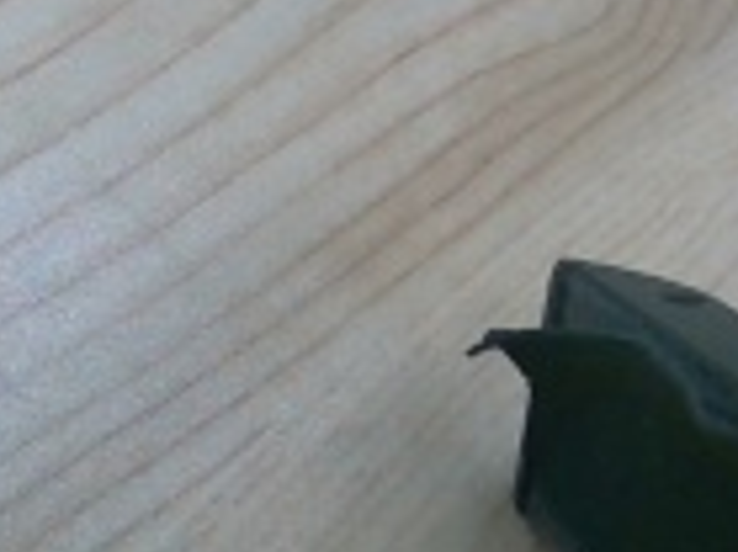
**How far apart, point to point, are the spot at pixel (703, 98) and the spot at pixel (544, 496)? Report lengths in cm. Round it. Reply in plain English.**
The actual distance between the spot at pixel (703, 98) and the spot at pixel (544, 496) is close to 6 cm.

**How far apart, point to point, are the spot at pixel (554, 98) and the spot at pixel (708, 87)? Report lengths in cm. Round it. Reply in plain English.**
The actual distance between the spot at pixel (554, 98) and the spot at pixel (708, 87) is close to 2 cm.

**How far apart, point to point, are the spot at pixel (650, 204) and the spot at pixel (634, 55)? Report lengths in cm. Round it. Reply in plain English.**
The actual distance between the spot at pixel (650, 204) and the spot at pixel (634, 55) is close to 2 cm.

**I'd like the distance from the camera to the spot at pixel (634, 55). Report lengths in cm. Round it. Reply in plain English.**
From where the picture was taken, the spot at pixel (634, 55) is about 15 cm away.

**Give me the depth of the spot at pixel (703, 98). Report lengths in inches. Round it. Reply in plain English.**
From where the picture was taken, the spot at pixel (703, 98) is about 6 in away.

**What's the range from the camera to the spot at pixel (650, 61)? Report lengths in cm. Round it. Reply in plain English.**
The estimated depth of the spot at pixel (650, 61) from the camera is 15 cm.

